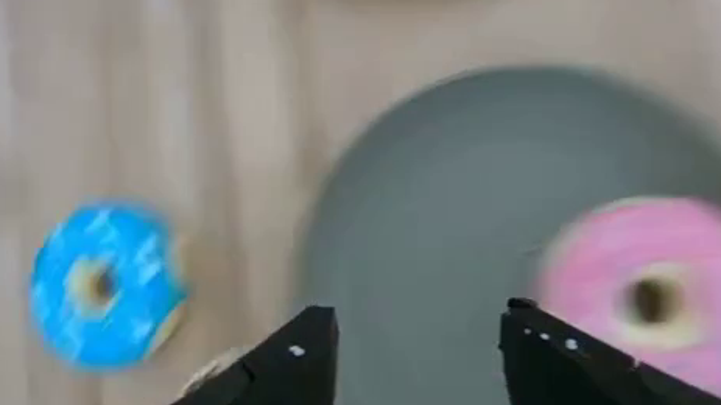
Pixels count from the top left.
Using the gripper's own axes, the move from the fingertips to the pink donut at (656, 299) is 9.6 cm right, 3.4 cm down and 7.0 cm forward.
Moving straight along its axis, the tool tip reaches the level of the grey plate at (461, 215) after 12.1 cm.
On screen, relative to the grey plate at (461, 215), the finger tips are lower.
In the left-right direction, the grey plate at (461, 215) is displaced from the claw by 3.1 cm right.
